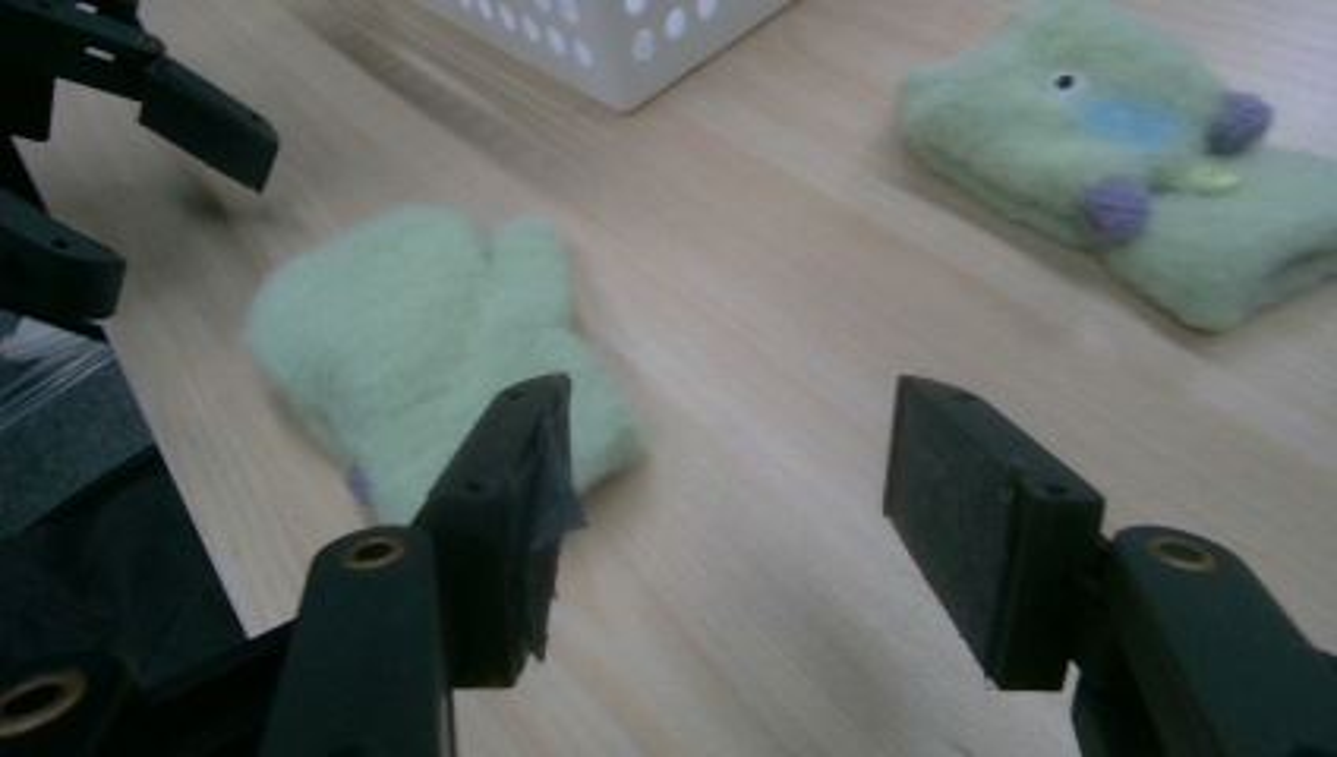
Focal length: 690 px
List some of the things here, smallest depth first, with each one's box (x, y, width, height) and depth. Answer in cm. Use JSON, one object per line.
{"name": "green fuzzy glove", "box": [246, 205, 391, 319], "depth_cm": 16.4}
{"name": "green fuzzy glove", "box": [899, 0, 438, 331], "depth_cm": 17.9}

